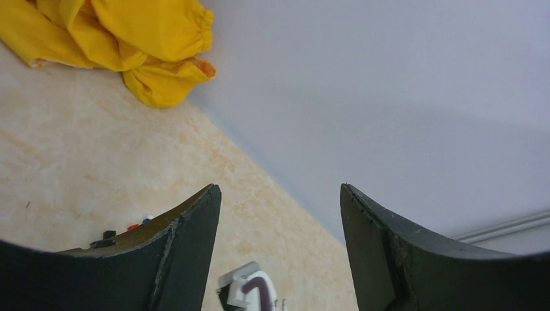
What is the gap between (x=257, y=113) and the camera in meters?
0.69

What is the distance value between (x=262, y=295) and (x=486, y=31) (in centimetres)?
60.4

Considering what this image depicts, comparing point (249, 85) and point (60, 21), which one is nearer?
point (60, 21)

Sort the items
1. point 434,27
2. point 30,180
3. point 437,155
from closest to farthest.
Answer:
point 30,180, point 434,27, point 437,155

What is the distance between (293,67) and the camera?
1.995ft

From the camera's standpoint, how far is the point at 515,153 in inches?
26.70

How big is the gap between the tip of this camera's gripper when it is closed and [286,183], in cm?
68.6

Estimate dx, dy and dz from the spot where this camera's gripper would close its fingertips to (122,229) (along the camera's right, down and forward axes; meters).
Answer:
(-0.233, 0.090, 0.263)

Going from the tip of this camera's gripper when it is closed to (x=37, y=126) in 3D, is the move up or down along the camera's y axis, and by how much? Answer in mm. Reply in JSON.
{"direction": "up", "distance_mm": 60}

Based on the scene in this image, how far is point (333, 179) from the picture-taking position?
0.80 m

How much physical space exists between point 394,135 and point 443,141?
120 mm

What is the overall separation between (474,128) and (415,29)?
289 millimetres

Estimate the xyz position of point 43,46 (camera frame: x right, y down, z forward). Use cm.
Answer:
(-34.9, -16.1, 40.9)

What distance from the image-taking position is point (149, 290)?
0.225ft

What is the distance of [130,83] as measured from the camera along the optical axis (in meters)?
0.53

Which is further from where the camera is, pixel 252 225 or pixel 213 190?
pixel 252 225

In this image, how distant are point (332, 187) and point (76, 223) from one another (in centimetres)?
62.1

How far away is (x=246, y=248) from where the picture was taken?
0.60 meters

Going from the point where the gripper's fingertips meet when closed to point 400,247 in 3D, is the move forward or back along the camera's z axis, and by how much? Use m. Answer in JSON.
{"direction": "back", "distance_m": 0.073}

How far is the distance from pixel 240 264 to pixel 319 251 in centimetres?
33.4

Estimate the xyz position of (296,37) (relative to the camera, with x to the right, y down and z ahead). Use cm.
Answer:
(3.5, -24.1, 56.8)

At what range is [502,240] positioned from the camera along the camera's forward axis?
84.4cm

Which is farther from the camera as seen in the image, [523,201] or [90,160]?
[523,201]

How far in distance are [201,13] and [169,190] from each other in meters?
0.34

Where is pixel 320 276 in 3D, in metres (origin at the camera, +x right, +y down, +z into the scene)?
(0.112, 0.336, 0.774)

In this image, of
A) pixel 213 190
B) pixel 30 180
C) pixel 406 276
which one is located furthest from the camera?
pixel 30 180

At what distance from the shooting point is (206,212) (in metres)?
0.12
